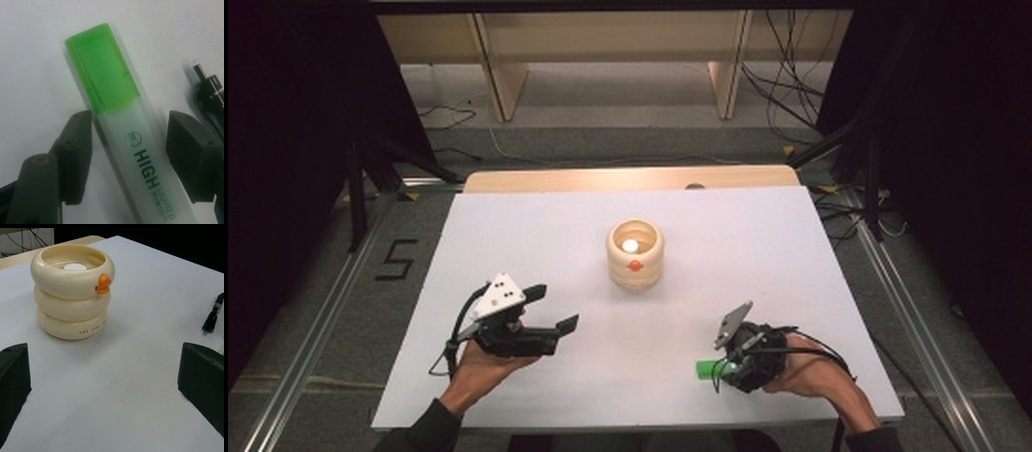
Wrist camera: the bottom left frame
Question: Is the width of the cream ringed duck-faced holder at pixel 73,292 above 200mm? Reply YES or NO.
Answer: NO

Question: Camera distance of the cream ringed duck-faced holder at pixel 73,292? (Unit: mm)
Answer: 220mm

